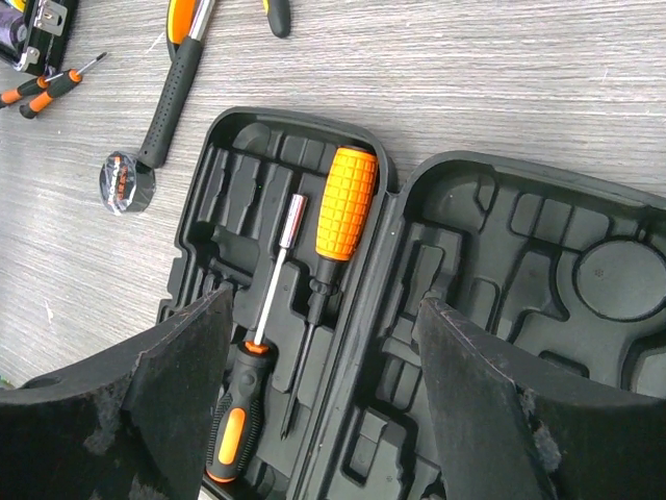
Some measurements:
To set a cup down as far from the round grey disc as possible, which side of the image should it go on, left or right?
a. right b. left
b. left
Viewed upside down, would the orange-handled screwdriver at (x=347, y=200) look lower in the photo than the black-and-orange screwdriver at (x=68, y=80)?
a. no b. yes
a. no
If a cover slid in from the right edge of the image, would the round grey disc be hidden after or before the black-and-orange screwdriver at (x=68, y=80)?
a. after b. before
b. before
If the photo is revealed on screen with an upward wipe, which of the round grey disc or the black-and-orange screwdriver at (x=68, y=80) shows up first?
a. the round grey disc b. the black-and-orange screwdriver
a. the round grey disc
If the black-and-orange screwdriver at (x=68, y=80) switched sides relative to the gripper, would it end up on the camera's left?
a. yes b. no
b. no
With only the camera's flash lighting them and equally reflective surfaces, which should I tell someone will look brighter, the orange-handled screwdriver at (x=347, y=200) or the black-and-orange screwdriver at (x=68, y=80)?
a. the orange-handled screwdriver b. the black-and-orange screwdriver
a. the orange-handled screwdriver
